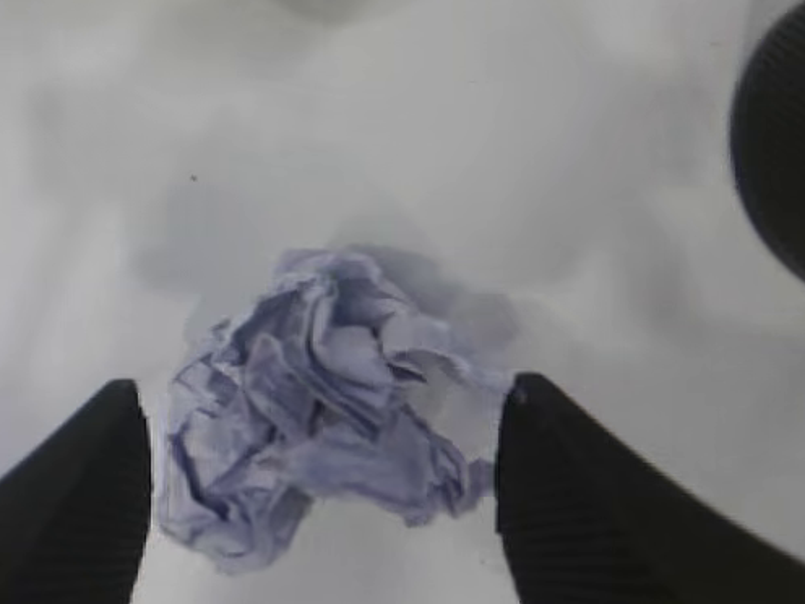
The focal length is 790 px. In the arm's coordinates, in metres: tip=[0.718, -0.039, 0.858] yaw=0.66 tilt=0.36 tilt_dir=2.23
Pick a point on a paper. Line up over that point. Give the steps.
Paper: pixel (323, 427)
Where the gripper would land: (315, 362)
Error right in the picture ≈ 0.001 m
Error up in the picture ≈ -0.010 m
Picture right, in the arm's axes = (cos(yaw), sin(yaw)) = (cos(0.66), sin(0.66)) = (0.790, 0.613)
Picture up, in the arm's axes = (-sin(yaw), cos(yaw)) = (-0.613, 0.790)
Move = error right × picture right + error up × picture up = 0.001 × (0.790, 0.613) + (-0.010) × (-0.613, 0.790) = (0.007, -0.007) m
Target = tip + move = (0.718, -0.039) + (0.007, -0.007) = (0.725, -0.046) m
Length of the move = √(0.007² + (-0.007)²) = 0.010 m
Lined up before moving (within 0.02 m)? 0.010 < 0.02, so yes
